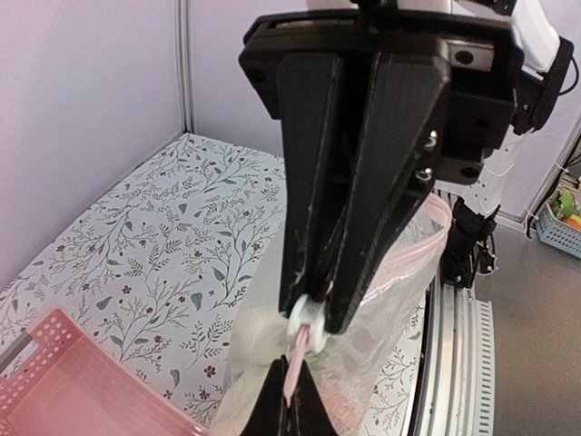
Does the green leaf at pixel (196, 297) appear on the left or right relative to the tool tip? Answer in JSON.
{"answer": "left"}
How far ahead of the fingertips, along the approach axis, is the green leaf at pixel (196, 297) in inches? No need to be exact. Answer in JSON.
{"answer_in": 12}
